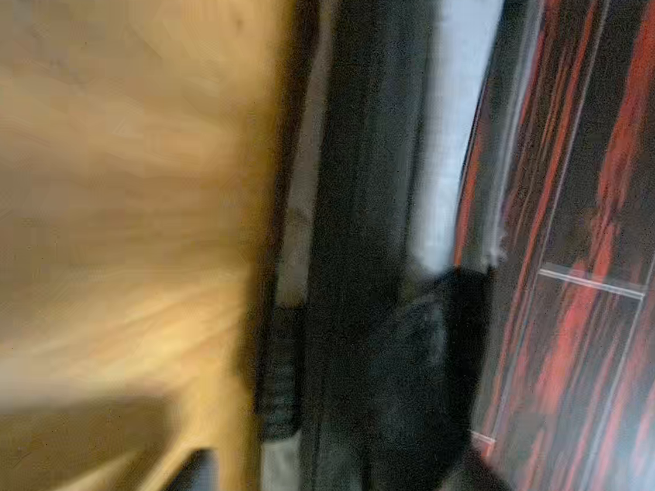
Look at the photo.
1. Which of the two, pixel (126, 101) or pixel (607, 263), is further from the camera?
Pixel (607, 263).
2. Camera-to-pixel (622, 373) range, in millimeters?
480 millimetres.
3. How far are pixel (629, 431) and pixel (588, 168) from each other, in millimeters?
300 millimetres.
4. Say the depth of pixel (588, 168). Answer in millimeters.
476 millimetres.
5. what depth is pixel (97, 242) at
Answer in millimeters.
62 millimetres.
